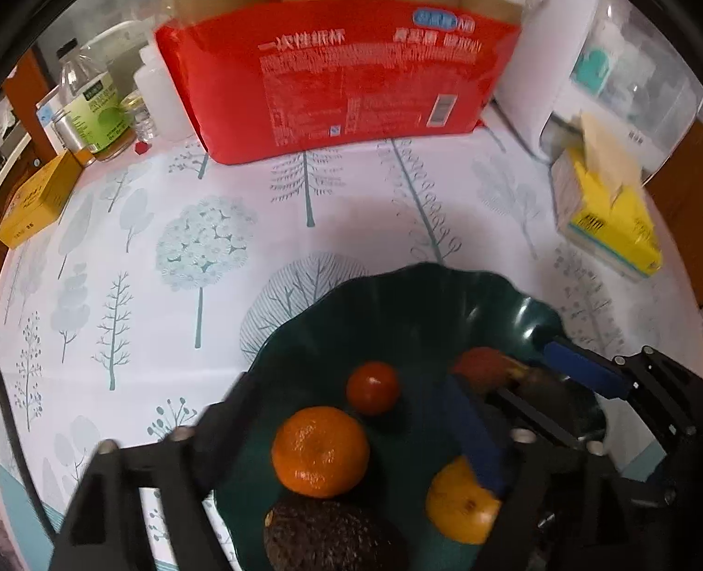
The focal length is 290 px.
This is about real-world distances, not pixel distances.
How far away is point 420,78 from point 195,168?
8.59 inches

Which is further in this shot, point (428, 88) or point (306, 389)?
point (428, 88)

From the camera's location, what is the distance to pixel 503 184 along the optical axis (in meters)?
0.235

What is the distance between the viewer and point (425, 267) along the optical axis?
6.23 inches

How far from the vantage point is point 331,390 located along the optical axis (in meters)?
0.147

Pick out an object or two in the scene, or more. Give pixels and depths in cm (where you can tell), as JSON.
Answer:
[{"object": "tree-print cloth", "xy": [175, 248], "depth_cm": 19.2}, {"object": "glossy dark-green scalloped plastic plate", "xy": [532, 313], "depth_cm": 15.5}, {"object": "bowl", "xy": [397, 308], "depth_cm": 15.9}, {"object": "reddish wooden door", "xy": [689, 192]}]

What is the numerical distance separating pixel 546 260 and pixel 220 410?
0.248 metres

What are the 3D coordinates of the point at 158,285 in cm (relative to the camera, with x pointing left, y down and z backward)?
(14.4, -0.2, -17.8)

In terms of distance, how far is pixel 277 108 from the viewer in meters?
0.179

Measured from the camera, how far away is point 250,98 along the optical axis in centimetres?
16.2

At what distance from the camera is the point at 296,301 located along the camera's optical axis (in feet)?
0.581

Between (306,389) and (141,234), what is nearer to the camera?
(306,389)

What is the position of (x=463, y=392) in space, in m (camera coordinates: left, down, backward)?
(-0.041, 0.039, -0.093)

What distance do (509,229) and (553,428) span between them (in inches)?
6.77

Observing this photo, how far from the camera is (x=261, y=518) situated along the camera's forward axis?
4.14 inches

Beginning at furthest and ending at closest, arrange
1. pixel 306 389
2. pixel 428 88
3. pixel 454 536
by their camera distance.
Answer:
pixel 428 88 → pixel 306 389 → pixel 454 536

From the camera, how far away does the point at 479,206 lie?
0.718 ft

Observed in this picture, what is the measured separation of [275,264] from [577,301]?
244mm
